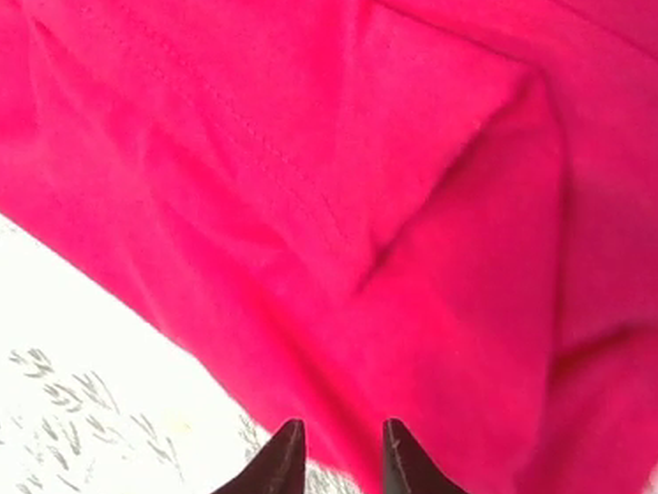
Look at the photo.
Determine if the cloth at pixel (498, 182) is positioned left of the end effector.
No

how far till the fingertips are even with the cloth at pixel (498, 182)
2.2 inches

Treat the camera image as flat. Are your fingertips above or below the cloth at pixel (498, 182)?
Below

